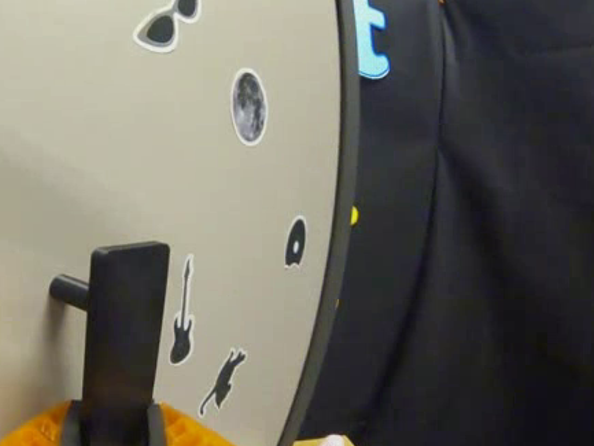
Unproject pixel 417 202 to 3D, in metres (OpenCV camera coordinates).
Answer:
(0.317, -0.057, 1.137)

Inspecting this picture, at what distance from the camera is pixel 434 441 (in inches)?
42.04

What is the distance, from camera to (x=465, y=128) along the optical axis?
113.9 cm

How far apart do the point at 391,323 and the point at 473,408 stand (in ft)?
1.17

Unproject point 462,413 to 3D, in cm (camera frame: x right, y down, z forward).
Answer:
(48.4, 53.7, 102.5)

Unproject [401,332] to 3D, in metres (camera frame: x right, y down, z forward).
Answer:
(0.303, 0.328, 1.183)

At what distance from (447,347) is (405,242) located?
0.34 m

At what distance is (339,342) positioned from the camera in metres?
1.10

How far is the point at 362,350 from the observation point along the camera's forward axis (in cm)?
113.6

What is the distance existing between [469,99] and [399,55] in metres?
0.24

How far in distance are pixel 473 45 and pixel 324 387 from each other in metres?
1.11

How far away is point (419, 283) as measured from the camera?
1.18 m

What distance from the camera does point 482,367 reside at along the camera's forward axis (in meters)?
1.02

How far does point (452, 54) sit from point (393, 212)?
0.55 metres

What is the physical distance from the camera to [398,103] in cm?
108.5

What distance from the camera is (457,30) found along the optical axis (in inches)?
45.42

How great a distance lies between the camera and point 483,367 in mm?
1016

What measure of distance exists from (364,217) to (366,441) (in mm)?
773
